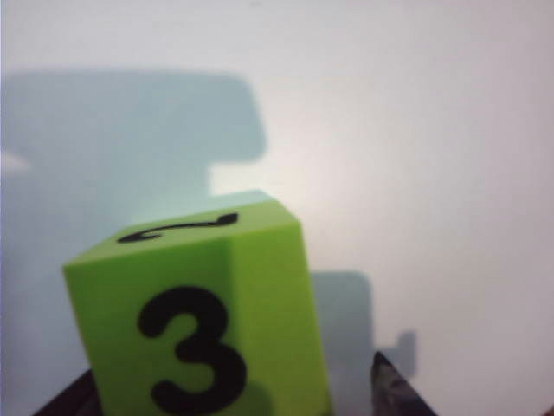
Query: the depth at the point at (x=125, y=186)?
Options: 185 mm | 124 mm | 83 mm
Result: 124 mm
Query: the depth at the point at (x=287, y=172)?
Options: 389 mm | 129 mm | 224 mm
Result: 129 mm
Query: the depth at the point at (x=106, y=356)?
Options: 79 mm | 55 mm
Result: 79 mm
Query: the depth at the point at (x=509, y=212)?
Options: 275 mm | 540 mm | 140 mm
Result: 140 mm
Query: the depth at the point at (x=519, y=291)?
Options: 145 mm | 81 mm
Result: 145 mm
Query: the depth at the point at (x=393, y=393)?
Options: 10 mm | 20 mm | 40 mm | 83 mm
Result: 83 mm
